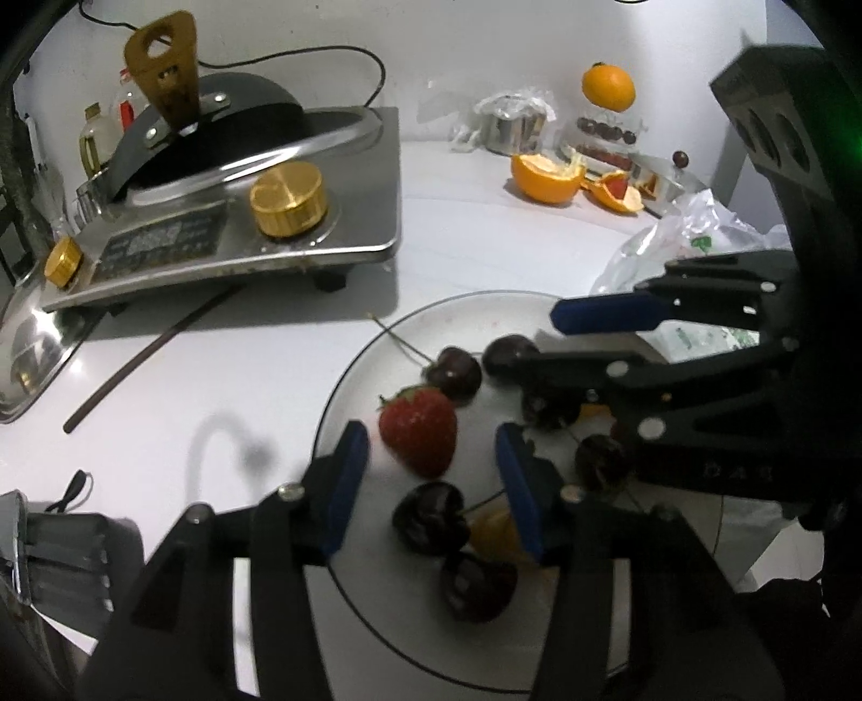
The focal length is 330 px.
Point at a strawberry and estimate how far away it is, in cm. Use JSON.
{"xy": [417, 424], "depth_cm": 12.2}
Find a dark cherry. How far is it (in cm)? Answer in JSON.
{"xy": [477, 590], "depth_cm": 8.6}
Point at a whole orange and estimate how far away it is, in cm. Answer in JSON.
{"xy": [606, 91], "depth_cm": 35.2}
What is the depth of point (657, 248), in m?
0.209
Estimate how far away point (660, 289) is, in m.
0.116
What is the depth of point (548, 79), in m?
0.444
